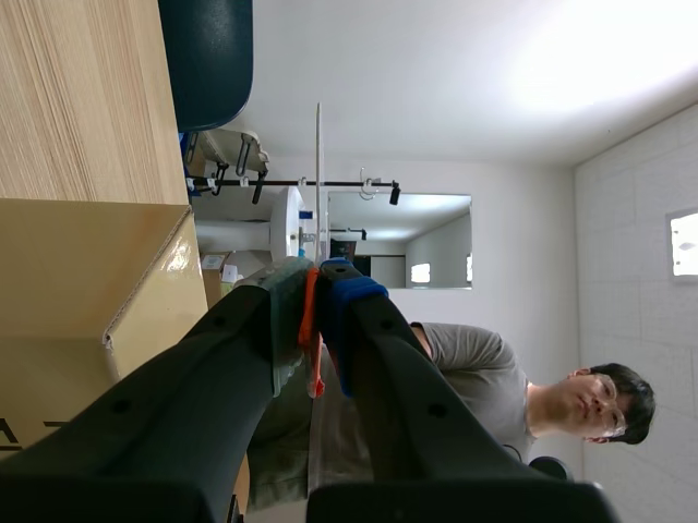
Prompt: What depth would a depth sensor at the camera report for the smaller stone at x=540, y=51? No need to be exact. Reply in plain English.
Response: I'd need a view that shows the smaller stone, and this one doesn't.

